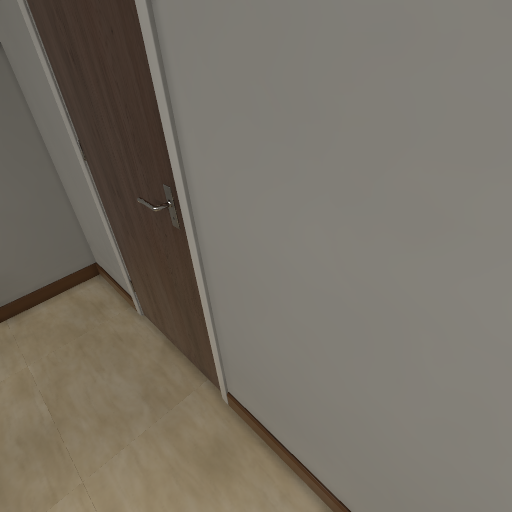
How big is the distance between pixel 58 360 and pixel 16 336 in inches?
15.91

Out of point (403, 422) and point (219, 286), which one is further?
point (219, 286)

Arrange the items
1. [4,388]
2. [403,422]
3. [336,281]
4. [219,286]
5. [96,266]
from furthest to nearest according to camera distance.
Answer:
1. [96,266]
2. [4,388]
3. [219,286]
4. [403,422]
5. [336,281]

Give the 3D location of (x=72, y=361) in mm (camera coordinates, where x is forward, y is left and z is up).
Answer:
(1829, 1019, -586)

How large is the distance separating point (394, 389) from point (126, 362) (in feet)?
5.016

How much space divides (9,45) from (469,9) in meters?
1.972

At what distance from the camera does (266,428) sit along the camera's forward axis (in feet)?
4.481

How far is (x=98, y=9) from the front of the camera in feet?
2.775

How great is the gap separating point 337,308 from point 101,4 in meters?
0.938

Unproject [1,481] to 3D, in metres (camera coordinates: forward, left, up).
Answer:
(1.358, 1.050, -0.930)

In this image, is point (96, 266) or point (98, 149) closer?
point (98, 149)

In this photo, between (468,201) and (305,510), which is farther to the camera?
(305,510)

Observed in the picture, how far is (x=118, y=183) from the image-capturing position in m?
1.326

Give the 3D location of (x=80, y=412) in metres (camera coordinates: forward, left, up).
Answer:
(1.581, 0.843, -0.752)

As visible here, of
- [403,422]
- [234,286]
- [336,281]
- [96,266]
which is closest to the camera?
[336,281]

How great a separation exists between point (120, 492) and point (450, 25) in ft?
5.527

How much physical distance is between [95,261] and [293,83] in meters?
2.282

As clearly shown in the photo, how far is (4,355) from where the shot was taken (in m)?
1.893

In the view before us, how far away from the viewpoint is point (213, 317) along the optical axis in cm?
123.0

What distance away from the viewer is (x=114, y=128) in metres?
1.110

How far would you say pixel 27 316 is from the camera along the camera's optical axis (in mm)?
2144

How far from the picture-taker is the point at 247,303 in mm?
982

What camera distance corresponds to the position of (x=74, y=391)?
167.6 centimetres
